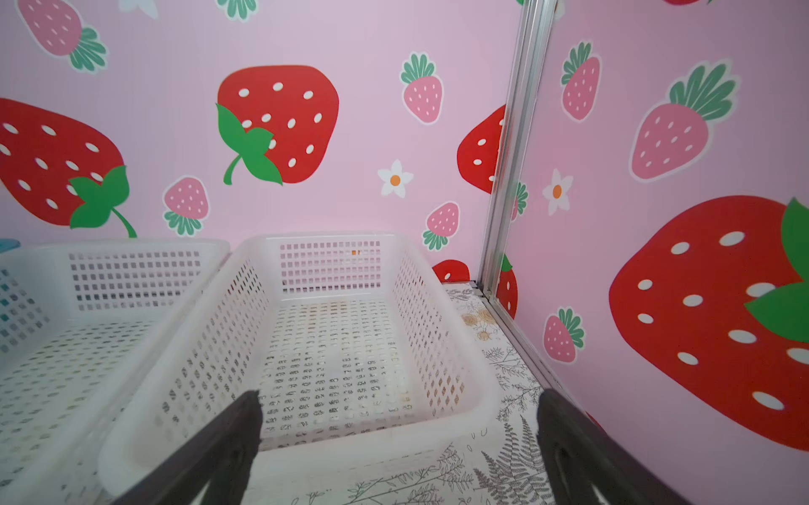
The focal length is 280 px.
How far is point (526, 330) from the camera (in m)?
0.50
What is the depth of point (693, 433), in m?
0.25
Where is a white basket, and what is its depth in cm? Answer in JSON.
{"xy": [324, 321], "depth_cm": 43.1}
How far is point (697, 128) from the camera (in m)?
0.24
